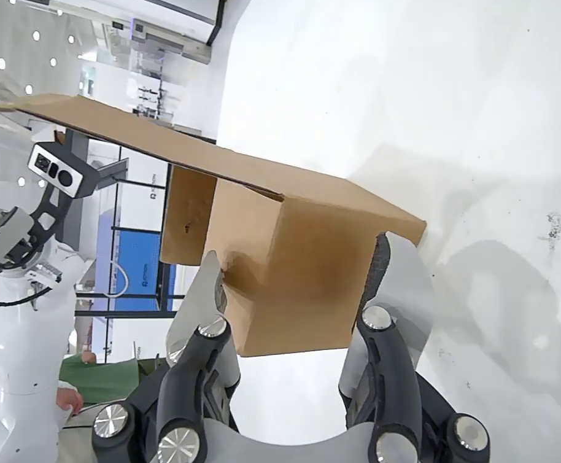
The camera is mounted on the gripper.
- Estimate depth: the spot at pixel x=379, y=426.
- 5.7cm
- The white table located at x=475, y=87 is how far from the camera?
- 12.6cm
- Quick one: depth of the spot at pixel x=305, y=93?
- 28.0cm
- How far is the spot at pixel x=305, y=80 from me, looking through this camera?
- 28.3cm
